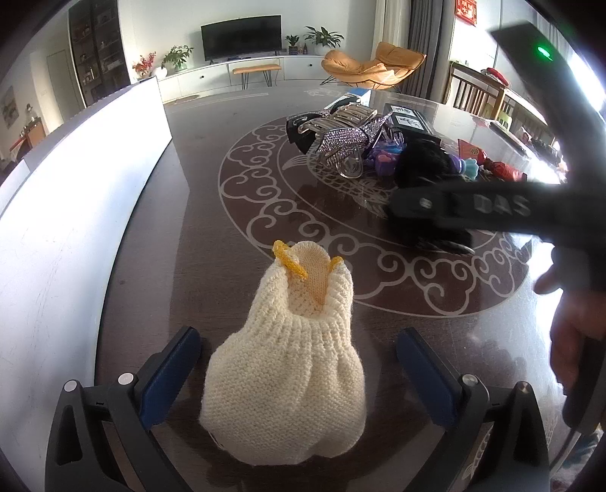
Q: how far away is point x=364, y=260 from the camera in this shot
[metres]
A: Around 0.135 m.
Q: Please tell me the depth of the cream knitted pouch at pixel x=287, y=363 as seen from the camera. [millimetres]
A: The camera is 71 mm from the cream knitted pouch at pixel x=287, y=363.
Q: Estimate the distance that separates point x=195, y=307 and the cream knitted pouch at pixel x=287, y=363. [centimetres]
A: I'd say 7.2 cm.
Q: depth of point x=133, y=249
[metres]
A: 0.144 m or so.
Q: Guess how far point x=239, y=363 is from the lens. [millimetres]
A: Around 70 mm.
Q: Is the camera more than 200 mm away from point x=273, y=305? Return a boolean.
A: False
